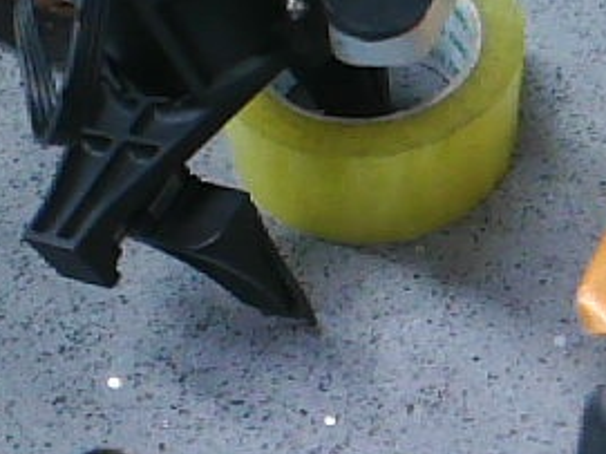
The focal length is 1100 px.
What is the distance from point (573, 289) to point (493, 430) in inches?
2.34

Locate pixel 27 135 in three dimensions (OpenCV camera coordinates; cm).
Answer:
(-10.8, -3.6, 43.6)

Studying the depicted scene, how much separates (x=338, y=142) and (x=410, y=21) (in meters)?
0.12

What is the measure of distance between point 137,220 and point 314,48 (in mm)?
68

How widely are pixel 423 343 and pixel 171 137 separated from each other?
123 millimetres

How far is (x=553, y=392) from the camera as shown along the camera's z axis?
348 mm

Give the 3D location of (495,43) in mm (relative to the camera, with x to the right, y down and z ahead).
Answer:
(66, -63, 376)

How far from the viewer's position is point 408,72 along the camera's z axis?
409 mm

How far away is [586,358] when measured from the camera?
0.35 metres

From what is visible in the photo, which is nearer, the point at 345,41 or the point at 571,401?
the point at 345,41

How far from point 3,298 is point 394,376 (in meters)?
0.14

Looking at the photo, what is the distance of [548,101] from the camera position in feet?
1.38

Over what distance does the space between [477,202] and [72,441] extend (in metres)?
0.16

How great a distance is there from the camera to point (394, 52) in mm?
244

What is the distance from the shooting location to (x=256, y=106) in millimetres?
367

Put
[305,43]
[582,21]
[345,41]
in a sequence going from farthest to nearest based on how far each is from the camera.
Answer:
[582,21], [305,43], [345,41]

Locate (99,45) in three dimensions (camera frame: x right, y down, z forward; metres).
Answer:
(-0.048, -0.043, 0.261)

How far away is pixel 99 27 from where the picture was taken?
257 mm

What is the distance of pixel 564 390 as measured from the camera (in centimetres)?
34.8

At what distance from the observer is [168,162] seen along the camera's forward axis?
11.31 inches

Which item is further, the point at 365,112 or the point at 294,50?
the point at 365,112

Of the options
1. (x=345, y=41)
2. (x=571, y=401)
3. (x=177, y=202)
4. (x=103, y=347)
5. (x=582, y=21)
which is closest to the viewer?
(x=345, y=41)

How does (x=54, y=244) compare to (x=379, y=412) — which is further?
(x=379, y=412)
